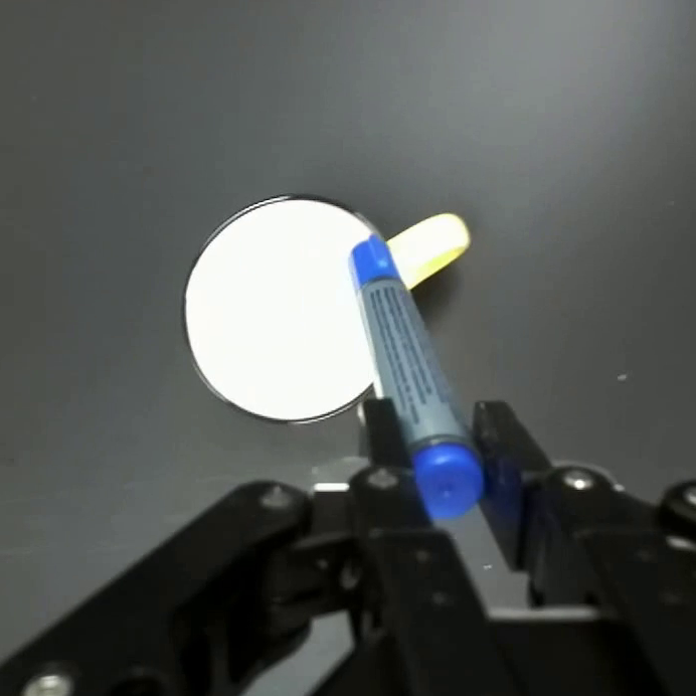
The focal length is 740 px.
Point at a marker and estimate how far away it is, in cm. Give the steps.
Pixel: (409, 352)
Opposite edges: (376, 391), (438, 365)
Span in pixels = sqrt((438 - 376)^2 + (391 - 365)^2) = 67 px
Actual span: about 1.7 cm
Distance from the camera = focal length * actual span / span in pixels = 740 * 1.7 / 67 = 18.8 cm
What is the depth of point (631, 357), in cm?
35.9
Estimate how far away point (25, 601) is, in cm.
42.5
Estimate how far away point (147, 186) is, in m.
0.408
